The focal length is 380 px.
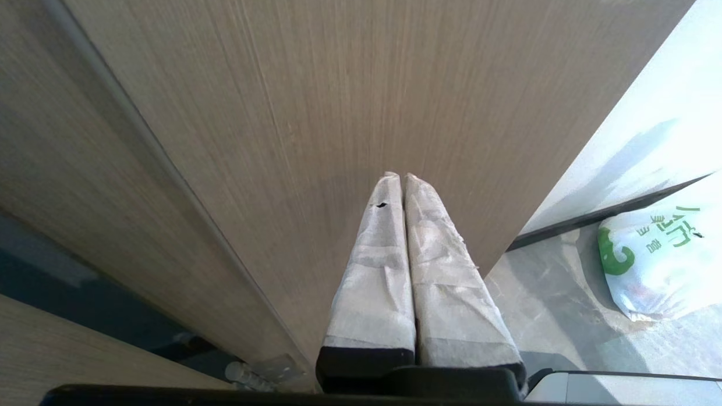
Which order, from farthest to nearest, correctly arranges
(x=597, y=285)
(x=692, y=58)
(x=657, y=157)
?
1. (x=597, y=285)
2. (x=657, y=157)
3. (x=692, y=58)

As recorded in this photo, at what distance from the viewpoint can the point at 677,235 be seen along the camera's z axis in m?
0.66

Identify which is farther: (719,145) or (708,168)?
(708,168)

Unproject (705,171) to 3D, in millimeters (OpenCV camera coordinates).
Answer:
(825, -75, 887)

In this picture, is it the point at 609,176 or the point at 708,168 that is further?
the point at 708,168

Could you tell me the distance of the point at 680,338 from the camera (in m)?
0.74

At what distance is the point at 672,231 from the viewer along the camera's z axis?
2.191ft

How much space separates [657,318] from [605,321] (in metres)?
0.09

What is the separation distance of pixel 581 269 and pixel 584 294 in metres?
0.06

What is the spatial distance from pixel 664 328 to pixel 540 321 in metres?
0.25

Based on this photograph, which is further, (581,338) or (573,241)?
(573,241)

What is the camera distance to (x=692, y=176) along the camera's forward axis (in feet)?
2.86

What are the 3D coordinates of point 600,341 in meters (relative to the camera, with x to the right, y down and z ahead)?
(0.479, 0.278, 0.741)

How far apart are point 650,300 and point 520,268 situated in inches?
9.32

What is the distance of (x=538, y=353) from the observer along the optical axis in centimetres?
73.1

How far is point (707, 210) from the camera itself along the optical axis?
63.0cm

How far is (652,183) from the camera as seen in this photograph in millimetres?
827

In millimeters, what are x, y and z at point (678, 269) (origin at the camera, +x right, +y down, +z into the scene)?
(563, 118, 655)

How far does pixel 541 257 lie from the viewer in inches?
33.06

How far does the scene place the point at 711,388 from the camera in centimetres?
46.2

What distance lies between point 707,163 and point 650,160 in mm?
260

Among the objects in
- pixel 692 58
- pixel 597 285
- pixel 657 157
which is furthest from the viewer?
pixel 597 285

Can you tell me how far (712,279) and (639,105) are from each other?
14.72 inches
